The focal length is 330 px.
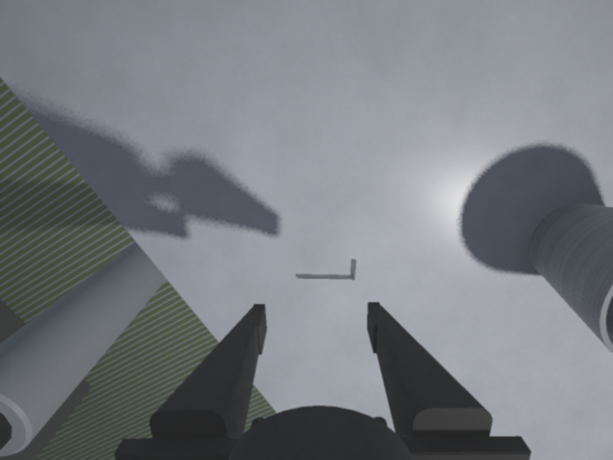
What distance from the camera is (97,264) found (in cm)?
107.5

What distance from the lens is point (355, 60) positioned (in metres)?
0.211

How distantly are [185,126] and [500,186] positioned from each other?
0.228 m

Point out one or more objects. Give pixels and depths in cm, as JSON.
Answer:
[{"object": "hex key", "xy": [332, 277], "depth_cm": 26.2}]

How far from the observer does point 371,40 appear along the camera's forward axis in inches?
8.13

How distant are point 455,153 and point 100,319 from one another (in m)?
0.439

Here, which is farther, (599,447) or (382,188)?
(599,447)

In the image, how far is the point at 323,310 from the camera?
276 mm

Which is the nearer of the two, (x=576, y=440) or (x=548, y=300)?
(x=548, y=300)

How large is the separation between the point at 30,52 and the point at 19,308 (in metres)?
1.295

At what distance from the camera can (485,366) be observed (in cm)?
29.5

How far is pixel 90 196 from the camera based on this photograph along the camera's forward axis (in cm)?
99.6

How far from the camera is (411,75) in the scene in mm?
213

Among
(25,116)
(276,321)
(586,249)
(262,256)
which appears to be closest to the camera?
(586,249)

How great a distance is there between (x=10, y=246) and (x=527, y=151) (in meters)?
1.388

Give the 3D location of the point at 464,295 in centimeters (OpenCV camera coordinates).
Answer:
(13.0, 5.4, 27.0)

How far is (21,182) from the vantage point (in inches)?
38.71

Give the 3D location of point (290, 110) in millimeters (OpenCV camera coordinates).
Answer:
(-11, -81, 222)
